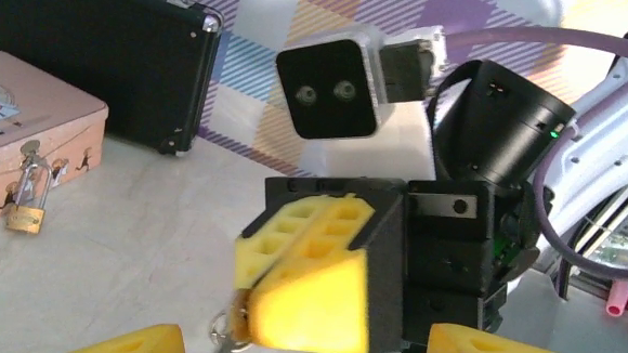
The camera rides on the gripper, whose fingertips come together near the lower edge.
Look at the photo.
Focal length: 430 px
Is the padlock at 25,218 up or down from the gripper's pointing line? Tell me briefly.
The gripper should go down.

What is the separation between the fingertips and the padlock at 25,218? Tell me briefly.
The padlock at 25,218 lies roughly 0.435 m from the fingertips.

